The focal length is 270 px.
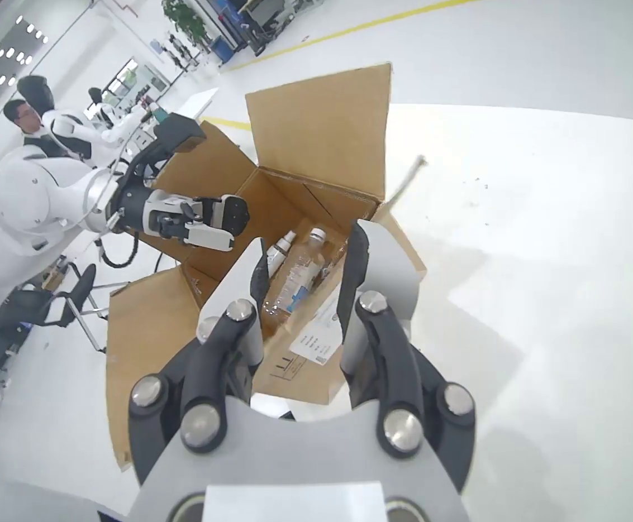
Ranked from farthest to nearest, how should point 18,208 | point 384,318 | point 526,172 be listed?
1. point 526,172
2. point 18,208
3. point 384,318

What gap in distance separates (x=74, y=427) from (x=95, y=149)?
79.36 inches

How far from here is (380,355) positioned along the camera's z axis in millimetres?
75

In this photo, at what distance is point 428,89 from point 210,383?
188.4cm

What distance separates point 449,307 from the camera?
0.345 m

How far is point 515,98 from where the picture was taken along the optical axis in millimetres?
1129

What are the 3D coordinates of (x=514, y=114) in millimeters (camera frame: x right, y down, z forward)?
(317, -235, 407)

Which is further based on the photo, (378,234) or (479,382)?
(479,382)

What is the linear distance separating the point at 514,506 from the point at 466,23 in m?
2.360

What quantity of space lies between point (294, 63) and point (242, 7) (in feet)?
6.320

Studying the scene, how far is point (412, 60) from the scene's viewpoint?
1.726 metres

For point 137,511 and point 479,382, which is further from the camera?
point 479,382

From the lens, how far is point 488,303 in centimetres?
32.0

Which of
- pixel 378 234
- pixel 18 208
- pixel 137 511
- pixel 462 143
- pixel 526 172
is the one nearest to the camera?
pixel 137 511

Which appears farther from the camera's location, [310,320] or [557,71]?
[557,71]

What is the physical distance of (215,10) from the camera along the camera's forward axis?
398.6 centimetres

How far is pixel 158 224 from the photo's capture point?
293mm

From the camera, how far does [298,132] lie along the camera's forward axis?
32.0cm

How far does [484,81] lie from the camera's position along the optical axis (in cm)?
128.1

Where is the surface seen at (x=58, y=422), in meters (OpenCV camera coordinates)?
(-2.075, 1.312, 2.004)

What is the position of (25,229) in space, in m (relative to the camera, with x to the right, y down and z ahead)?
(-0.331, -0.035, 0.275)

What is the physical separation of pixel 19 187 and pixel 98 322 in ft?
9.400

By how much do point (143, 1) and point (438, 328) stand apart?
712.4 centimetres
